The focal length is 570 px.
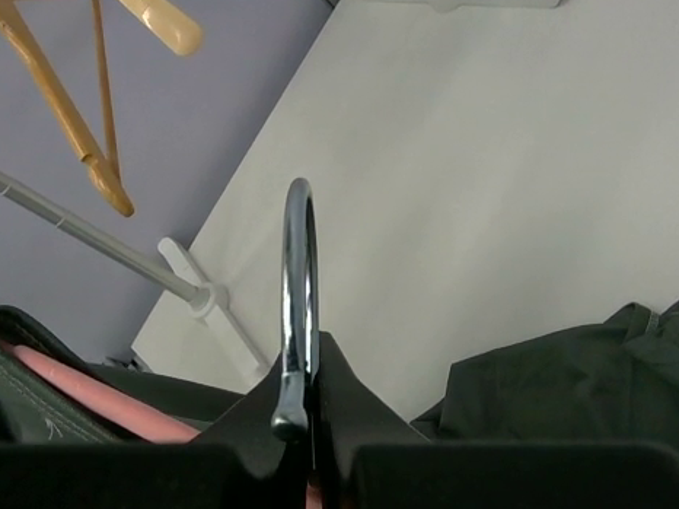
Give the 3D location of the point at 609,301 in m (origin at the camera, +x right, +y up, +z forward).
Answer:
(0.230, -0.040, 0.492)

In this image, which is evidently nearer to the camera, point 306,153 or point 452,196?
point 452,196

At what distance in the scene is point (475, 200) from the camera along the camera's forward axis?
24.50 inches

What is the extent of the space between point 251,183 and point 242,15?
0.267m

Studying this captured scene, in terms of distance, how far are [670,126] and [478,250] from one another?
20.5 centimetres

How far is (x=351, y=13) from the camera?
0.925 meters

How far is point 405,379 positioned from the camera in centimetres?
57.8

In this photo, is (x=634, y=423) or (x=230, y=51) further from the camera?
(x=230, y=51)

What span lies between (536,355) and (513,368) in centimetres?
2.4

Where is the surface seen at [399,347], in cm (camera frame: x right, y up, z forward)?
(6.3, -9.8, 59.8)

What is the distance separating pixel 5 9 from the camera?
489 mm

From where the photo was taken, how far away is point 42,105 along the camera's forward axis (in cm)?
75.3

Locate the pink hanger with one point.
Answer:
(95,397)

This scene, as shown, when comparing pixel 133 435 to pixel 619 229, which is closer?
pixel 133 435

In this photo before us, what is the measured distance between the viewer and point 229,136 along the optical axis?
3.121 ft

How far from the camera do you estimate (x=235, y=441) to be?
7.7cm

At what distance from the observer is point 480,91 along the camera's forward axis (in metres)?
0.686

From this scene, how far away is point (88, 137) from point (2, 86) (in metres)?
0.360
